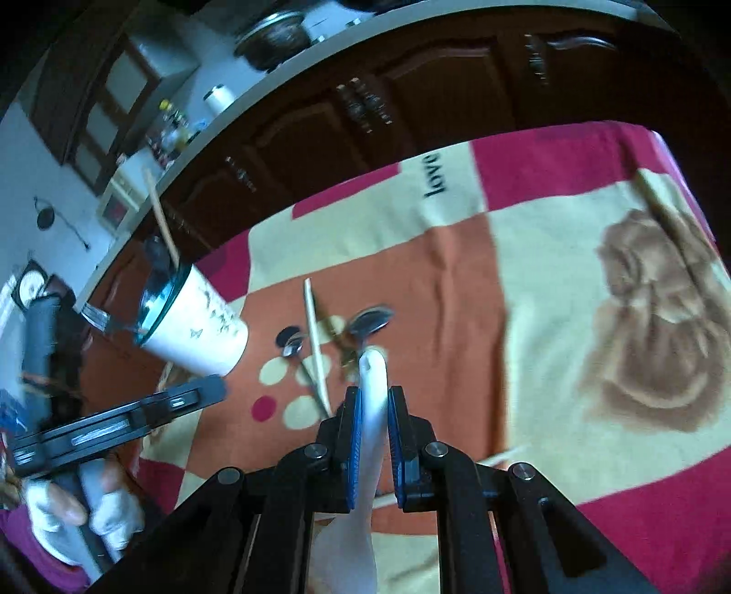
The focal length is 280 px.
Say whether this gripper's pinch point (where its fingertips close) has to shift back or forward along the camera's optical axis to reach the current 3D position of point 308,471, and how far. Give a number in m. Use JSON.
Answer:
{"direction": "back", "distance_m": 0.062}

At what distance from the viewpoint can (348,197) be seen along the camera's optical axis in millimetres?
317

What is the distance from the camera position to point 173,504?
232 mm

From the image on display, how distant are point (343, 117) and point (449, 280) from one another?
0.56 meters

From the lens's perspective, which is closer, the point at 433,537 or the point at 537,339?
the point at 433,537

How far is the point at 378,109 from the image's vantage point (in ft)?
1.67

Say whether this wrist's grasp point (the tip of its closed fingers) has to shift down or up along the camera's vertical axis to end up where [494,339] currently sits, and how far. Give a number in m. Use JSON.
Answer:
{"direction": "up", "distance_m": 0.026}

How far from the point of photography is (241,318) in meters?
0.37

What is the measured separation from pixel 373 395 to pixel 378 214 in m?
0.24

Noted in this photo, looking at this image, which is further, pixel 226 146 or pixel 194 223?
pixel 194 223

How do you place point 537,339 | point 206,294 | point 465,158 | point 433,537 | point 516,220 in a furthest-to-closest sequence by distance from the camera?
point 206,294, point 465,158, point 516,220, point 537,339, point 433,537

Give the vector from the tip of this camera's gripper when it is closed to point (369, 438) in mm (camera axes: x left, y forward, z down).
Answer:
(1, -22, 9)

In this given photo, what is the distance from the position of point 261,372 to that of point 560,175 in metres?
0.37

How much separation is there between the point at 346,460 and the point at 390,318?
0.574ft

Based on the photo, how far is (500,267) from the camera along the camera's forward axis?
8.40 inches

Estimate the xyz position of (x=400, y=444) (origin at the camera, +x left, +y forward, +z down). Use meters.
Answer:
(-0.010, 0.079, 0.036)

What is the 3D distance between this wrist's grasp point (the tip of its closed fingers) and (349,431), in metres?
0.04

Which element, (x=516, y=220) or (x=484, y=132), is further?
(x=484, y=132)

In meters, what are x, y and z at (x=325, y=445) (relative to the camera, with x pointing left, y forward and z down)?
(0.013, 0.080, 0.037)

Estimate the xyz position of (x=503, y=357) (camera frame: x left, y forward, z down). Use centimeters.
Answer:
(-8.9, 17.2, 2.2)

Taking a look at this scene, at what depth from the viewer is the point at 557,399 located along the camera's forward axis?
13.9 centimetres

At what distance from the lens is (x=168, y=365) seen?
438 mm

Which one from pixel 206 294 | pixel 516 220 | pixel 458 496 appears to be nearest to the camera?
pixel 458 496

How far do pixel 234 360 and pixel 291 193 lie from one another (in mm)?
618

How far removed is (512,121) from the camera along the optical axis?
460mm

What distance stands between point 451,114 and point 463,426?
2.113 feet

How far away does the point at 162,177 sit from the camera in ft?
2.21
